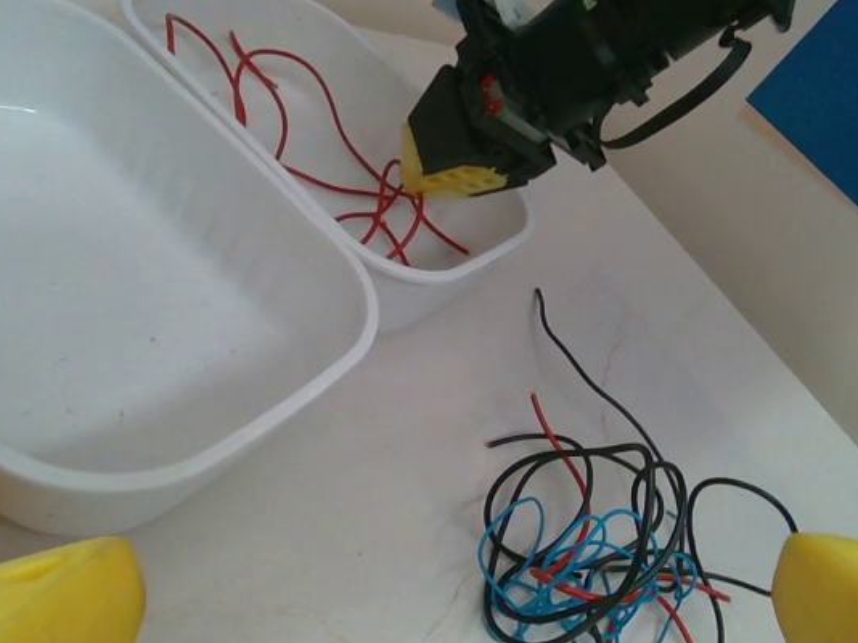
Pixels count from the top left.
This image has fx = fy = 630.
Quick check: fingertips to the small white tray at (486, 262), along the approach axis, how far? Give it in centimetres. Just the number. 24.9
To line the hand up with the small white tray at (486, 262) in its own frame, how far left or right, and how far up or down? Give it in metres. right: 0.018, down: 0.039
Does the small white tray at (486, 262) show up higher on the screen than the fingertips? yes
